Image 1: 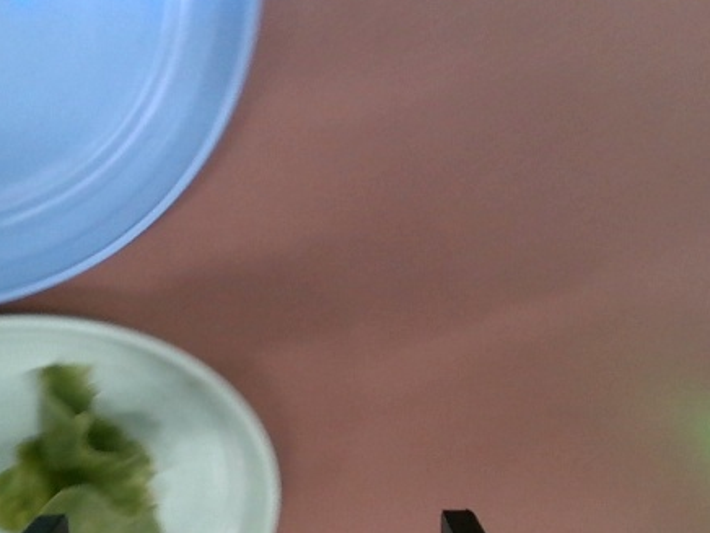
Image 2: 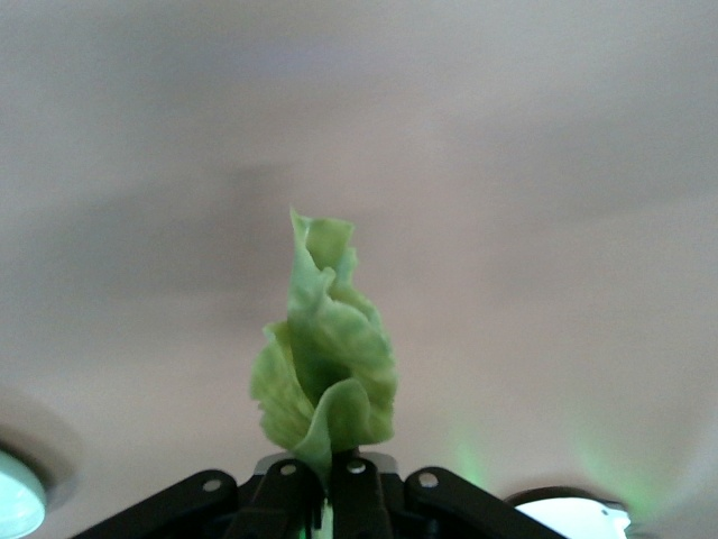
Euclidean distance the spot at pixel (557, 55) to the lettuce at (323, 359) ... 18.1cm
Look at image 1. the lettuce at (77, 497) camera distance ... 22.5cm
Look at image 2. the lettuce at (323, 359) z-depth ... 12.9cm
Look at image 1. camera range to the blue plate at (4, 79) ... 18.4cm
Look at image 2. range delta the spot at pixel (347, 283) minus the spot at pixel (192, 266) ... -13.6cm
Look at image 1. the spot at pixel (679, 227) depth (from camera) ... 33.0cm
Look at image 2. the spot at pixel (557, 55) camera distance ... 20.3cm
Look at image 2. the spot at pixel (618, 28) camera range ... 19.7cm
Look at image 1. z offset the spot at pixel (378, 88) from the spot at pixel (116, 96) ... 4.5cm
